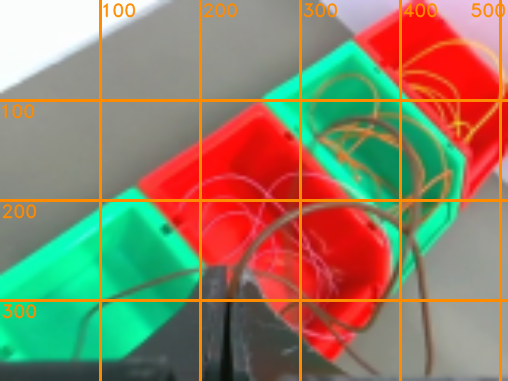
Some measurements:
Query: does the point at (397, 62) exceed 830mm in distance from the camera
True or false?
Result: false
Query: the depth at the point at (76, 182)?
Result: The depth is 375mm.
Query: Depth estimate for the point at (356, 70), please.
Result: The point at (356, 70) sits about 439mm away.
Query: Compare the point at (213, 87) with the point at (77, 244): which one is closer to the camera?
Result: the point at (77, 244)
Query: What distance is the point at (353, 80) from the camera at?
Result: It's 445mm away.
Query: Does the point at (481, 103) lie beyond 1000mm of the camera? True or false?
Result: false
